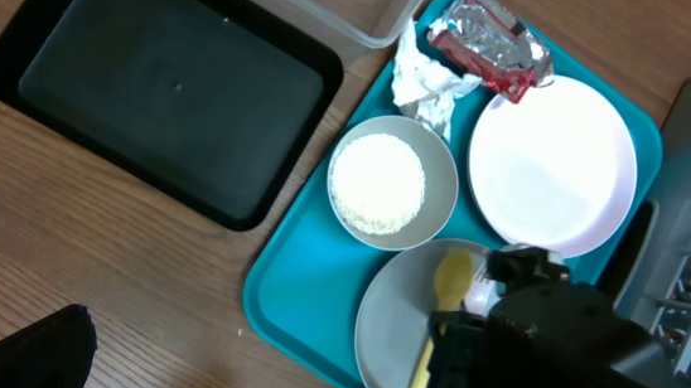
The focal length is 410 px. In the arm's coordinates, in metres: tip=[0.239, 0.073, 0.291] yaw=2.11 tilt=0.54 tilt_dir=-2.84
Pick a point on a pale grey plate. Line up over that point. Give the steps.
Pale grey plate: at (397, 302)
Going straight down, the gripper lands at: (244, 241)
Offset right in the picture ≈ 0.150 m
Offset up in the picture ≈ -0.059 m
Picture right, in the arm's axes = (cos(yaw), sin(yaw)) = (cos(2.11), sin(2.11)) = (-0.513, 0.858)
Picture up, in the arm's axes = (-sin(yaw), cos(yaw)) = (-0.858, -0.513)
Move = offset right · picture right + offset up · picture up = 0.150 · (-0.513, 0.858) + (-0.059) · (-0.858, -0.513) = (-0.026, 0.159) m
New position = tip + move = (0.239, 0.073) + (-0.026, 0.159) = (0.213, 0.232) m
Length of the move = √((-0.026)² + 0.159²) = 0.161 m
Lined up before the move (within 0.02 m)? 0.161 ≥ 0.02, so no
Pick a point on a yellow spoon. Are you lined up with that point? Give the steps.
Yellow spoon: at (454, 270)
Going straight down, the gripper lands at: (244, 241)
Offset right in the picture ≈ 0.204 m
Offset up in the picture ≈ -0.028 m
Picture right, in the arm's axes = (cos(yaw), sin(yaw)) = (cos(2.11), sin(2.11)) = (-0.513, 0.858)
Picture up, in the arm's axes = (-sin(yaw), cos(yaw)) = (-0.858, -0.513)
Move = offset right · picture right + offset up · picture up = 0.204 · (-0.513, 0.858) + (-0.028) · (-0.858, -0.513) = (-0.081, 0.189) m
New position = tip + move = (0.239, 0.073) + (-0.081, 0.189) = (0.158, 0.262) m
Length of the move = √((-0.081)² + 0.189²) = 0.206 m
Lined up (within 0.02 m)? 0.206 ≥ 0.02, so no
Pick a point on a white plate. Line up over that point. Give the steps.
White plate: at (552, 150)
Going straight down, the gripper lands at: (244, 241)
Offset right in the picture ≈ 0.322 m
Offset up in the picture ≈ 0.095 m
Picture right, in the arm's axes = (cos(yaw), sin(yaw)) = (cos(2.11), sin(2.11)) = (-0.513, 0.858)
Picture up, in the arm's axes = (-sin(yaw), cos(yaw)) = (-0.858, -0.513)
Move = offset right · picture right + offset up · picture up = 0.322 · (-0.513, 0.858) + 0.095 · (-0.858, -0.513) = (-0.247, 0.228) m
New position = tip + move = (0.239, 0.073) + (-0.247, 0.228) = (-0.008, 0.301) m
Length of the move = √((-0.247)² + 0.228²) = 0.336 m
Lined up before the move (within 0.02 m)? 0.336 ≥ 0.02, so no
